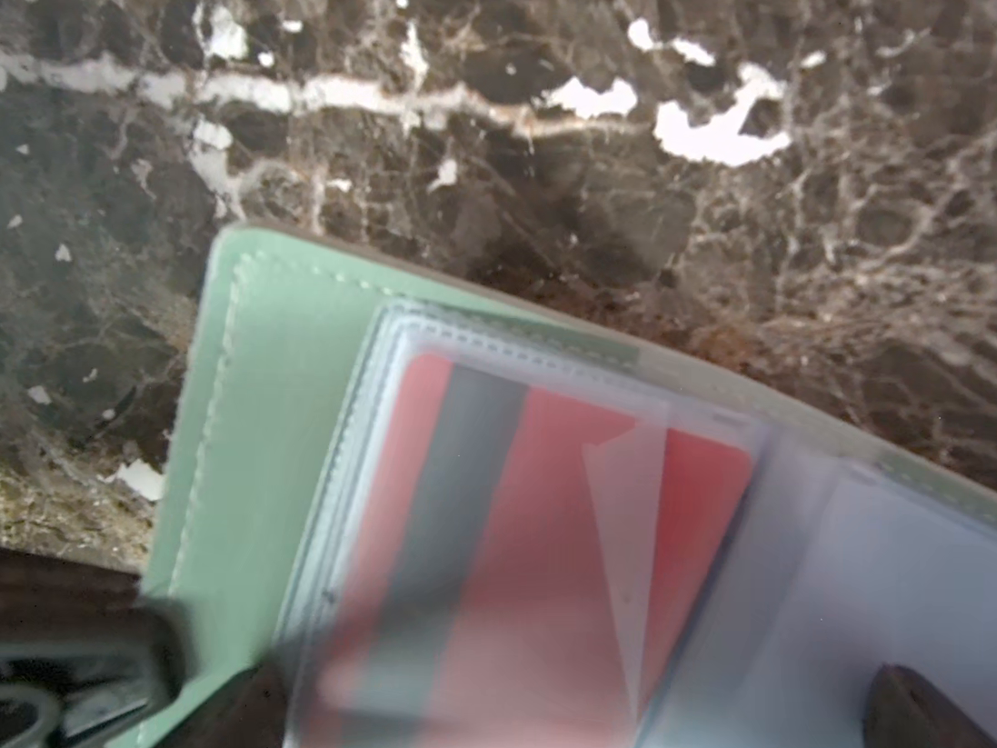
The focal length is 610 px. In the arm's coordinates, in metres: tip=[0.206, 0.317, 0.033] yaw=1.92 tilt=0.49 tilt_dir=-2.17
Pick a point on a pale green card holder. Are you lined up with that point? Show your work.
Pale green card holder: pixel (233, 393)
Spot straight below the gripper: (563, 702)
Error right in the image ≈ -0.044 m
Error up in the image ≈ 0.045 m
Image right, in the arm's axes = (cos(yaw), sin(yaw)) = (cos(1.92), sin(1.92)) = (-0.342, 0.940)
Image up, in the arm's axes = (-sin(yaw), cos(yaw)) = (-0.940, -0.342)
Move = error right × image right + error up × image up = -0.044 × (-0.342, 0.940) + 0.045 × (-0.940, -0.342) = (-0.027, -0.057) m
New position = tip + move = (0.206, 0.317) + (-0.027, -0.057) = (0.179, 0.260) m
Distance to move = √((-0.027)² + (-0.057)²) = 0.063 m
Lined up (within 0.02 m)? 0.063 ≥ 0.02, so no
